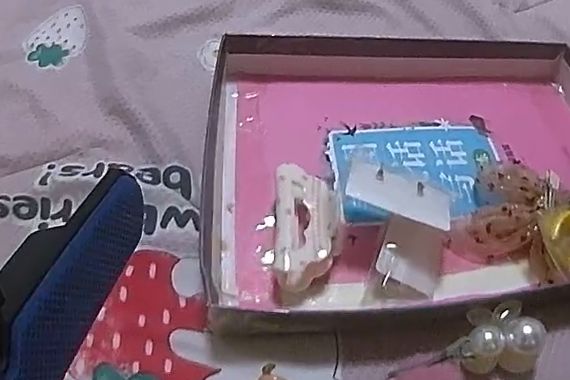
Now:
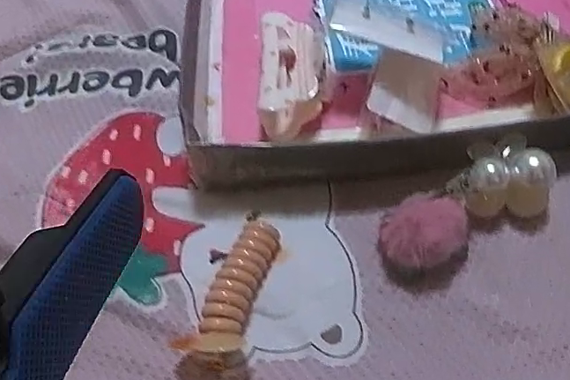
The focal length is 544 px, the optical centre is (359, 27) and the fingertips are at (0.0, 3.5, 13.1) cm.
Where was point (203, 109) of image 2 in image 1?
[218, 256]
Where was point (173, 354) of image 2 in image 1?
out of view
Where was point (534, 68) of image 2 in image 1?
[532, 229]
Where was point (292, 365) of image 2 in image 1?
out of view
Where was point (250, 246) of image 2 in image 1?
out of view
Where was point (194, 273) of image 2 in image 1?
out of view
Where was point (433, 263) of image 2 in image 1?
out of view
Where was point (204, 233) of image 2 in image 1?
[221, 377]
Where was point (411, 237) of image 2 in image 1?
out of view
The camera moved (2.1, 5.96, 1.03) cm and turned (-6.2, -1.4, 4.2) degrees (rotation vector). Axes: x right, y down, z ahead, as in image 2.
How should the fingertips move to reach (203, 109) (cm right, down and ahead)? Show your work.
Match in image 1: (218, 256)
Lens distortion: too large to triangulate
Depth ~ 29.0 cm
Right of the camera ~ -8.7 cm
Down from the camera ~ 4.5 cm
Offset = (right, down, depth) - fingertips = (-8.7, 4.5, 29.0) - (0.0, 3.5, 13.1) = (-8.7, 1.0, 15.9) cm
Between the fingers? no
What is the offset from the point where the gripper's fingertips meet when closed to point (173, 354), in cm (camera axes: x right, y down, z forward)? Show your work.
Match in image 1: out of view, so can't triangulate
Depth ~ 18.8 cm
Right of the camera ~ -7.8 cm
Down from the camera ~ 13.7 cm
Offset = (right, down, depth) - fingertips = (-7.8, 13.7, 18.8) - (0.0, 3.5, 13.1) = (-7.8, 10.2, 5.7) cm
Between the fingers? no
